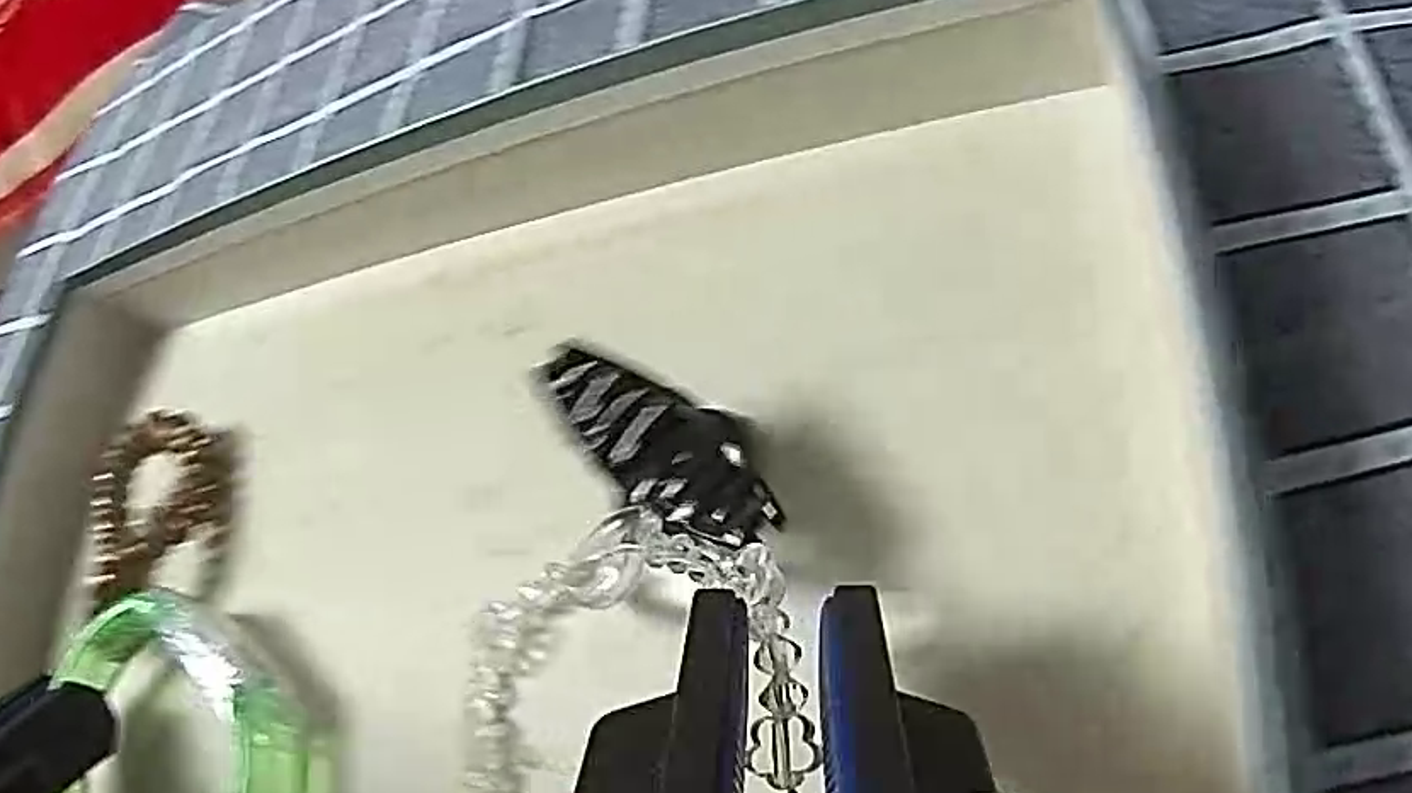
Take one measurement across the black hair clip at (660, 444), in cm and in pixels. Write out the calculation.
Actual span ≈ 2.1 cm
Opposite edges: (625, 516), (686, 393)
Apparent span = √((686 − 625)² + (516 − 393)²) = 137 px
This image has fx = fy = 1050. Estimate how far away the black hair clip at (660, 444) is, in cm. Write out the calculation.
Distance = focal length × actual span ÷ apparent span = 1050 × 2.1 ÷ 137 = 16.1 cm
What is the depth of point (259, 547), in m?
0.21
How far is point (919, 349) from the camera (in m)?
0.17
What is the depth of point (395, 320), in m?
0.23
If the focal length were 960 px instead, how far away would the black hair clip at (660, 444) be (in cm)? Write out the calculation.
Distance = focal length × actual span ÷ apparent span = 960 × 2.1 ÷ 137 = 14.7 cm
